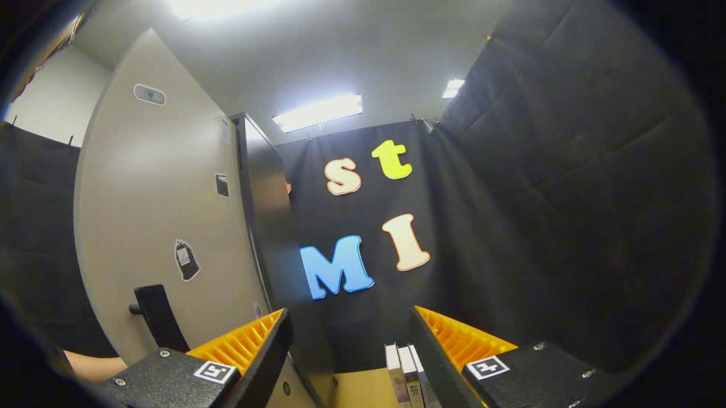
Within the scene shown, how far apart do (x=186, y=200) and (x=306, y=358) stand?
438 millimetres

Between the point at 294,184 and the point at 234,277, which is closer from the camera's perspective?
the point at 234,277

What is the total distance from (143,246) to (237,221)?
219 millimetres

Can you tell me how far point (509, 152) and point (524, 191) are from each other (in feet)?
0.547

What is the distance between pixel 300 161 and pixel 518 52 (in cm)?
122.8

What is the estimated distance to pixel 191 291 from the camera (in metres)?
0.193

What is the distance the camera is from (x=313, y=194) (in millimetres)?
1197

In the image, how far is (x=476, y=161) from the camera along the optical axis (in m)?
0.965

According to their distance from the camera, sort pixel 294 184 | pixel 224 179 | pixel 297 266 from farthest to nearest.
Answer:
1. pixel 294 184
2. pixel 297 266
3. pixel 224 179

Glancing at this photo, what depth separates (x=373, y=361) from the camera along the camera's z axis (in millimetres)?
808

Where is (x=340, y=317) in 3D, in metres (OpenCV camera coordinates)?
(-0.088, 0.531, 0.887)

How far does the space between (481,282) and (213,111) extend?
109.3 cm

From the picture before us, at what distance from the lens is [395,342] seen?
2.812ft

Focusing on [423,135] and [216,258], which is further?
[423,135]

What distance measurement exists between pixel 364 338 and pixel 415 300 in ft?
0.938

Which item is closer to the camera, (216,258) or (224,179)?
(216,258)

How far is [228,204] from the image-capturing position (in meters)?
0.344

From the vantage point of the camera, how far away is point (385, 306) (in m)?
0.926

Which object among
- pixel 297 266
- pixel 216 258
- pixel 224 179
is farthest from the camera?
pixel 297 266

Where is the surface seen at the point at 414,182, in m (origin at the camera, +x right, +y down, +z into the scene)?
(0.271, -0.129, 1.237)

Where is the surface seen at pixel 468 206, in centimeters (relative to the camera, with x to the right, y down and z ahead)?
(48.3, 1.2, 102.4)

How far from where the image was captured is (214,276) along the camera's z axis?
0.249 meters

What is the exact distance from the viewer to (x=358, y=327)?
87.4 centimetres
